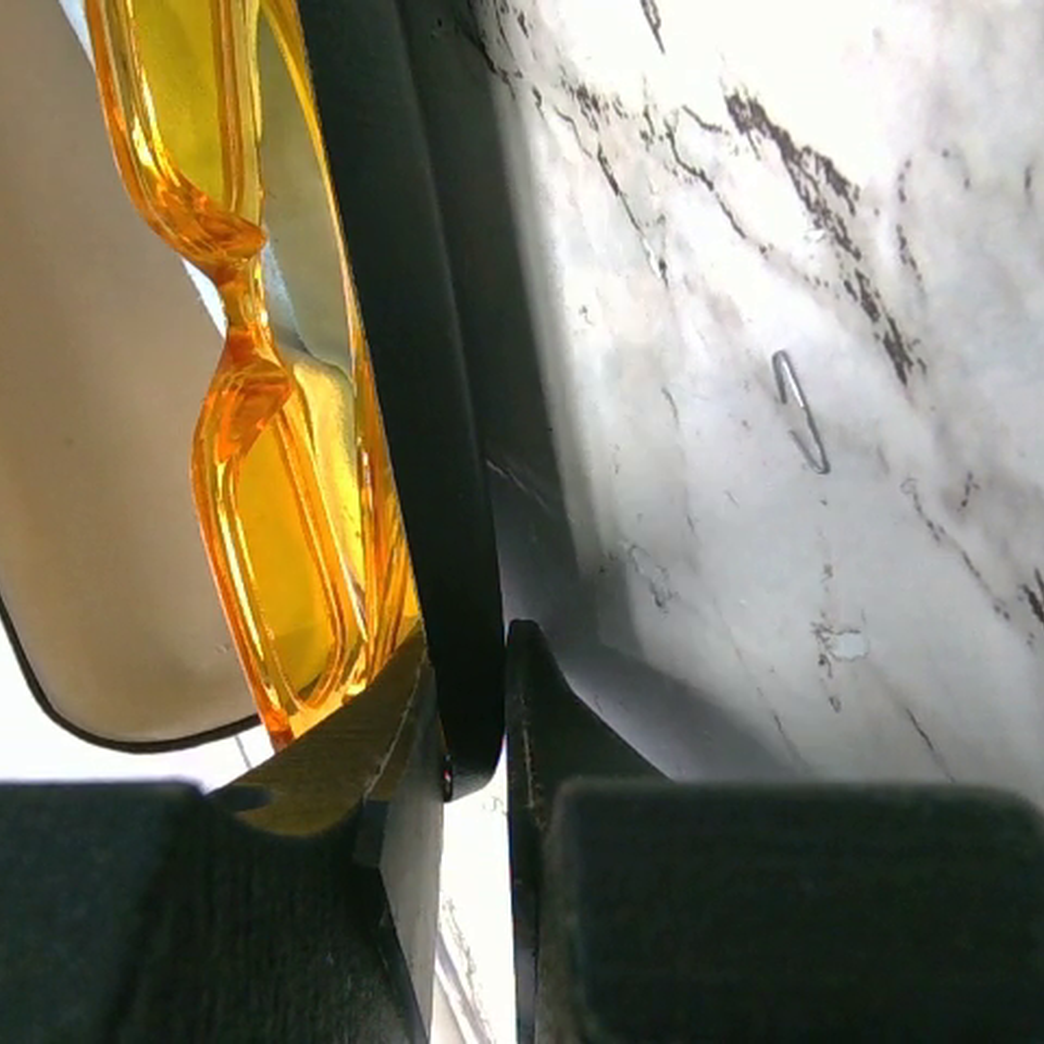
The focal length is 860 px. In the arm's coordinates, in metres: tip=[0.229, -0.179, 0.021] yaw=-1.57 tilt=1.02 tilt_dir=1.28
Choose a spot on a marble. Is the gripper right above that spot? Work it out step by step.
Marble: at (940, 201)
Where the gripper would land: (522, 622)
Error right in the image ≈ 0.057 m
Error up in the image ≈ 0.086 m
Image right, in the arm's axes = (cos(yaw), sin(yaw)) = (cos(-1.57), sin(-1.57)) = (0.001, -1.000)
Image up, in the arm's axes = (-sin(yaw), cos(yaw)) = (1.000, 0.001)
Move = error right × image right + error up × image up = 0.057 × (0.001, -1.000) + 0.086 × (1.000, 0.001) = (0.086, -0.057) m
Goal = tip + move = (0.229, -0.179) + (0.086, -0.057) = (0.315, -0.236) m
Distance to move = √(0.086² + (-0.057)²) = 0.103 m
Lined up (within 0.02 m)? 0.103 ≥ 0.02, so no
